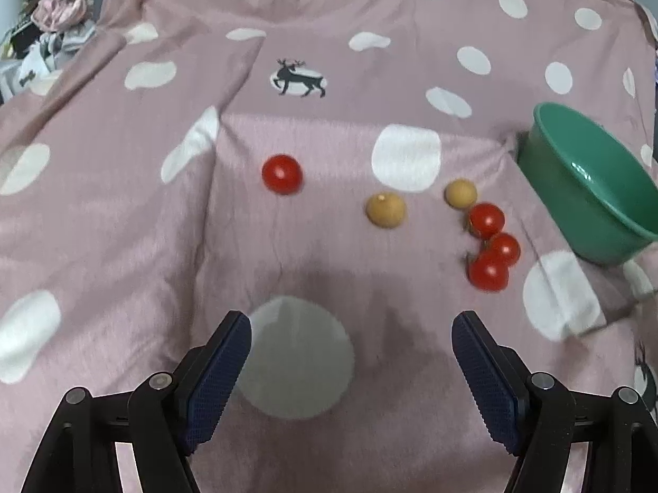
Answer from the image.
the tomato @ (281, 171) aperture needed: 2.9 cm
distance from the green bowl @ (630, 209) to the tomato @ (281, 171): 41.7 cm
the green bowl camera range: 30.7 cm
